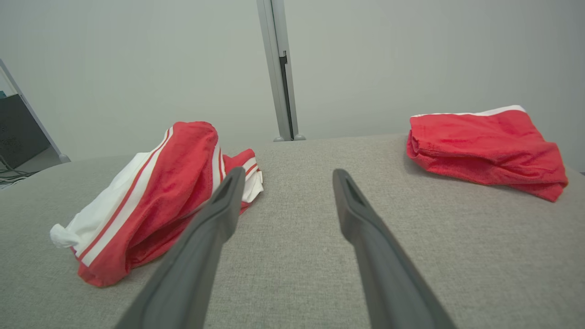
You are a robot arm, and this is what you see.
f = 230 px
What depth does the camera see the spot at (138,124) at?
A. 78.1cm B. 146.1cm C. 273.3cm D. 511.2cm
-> A
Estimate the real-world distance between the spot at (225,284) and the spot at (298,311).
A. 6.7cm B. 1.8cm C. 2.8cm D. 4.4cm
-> A
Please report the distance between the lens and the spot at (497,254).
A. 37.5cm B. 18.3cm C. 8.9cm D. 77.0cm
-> B
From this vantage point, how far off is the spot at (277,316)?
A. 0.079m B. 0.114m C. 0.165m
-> C
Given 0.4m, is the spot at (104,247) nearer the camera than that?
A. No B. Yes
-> B
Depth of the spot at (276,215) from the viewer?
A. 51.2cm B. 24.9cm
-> B
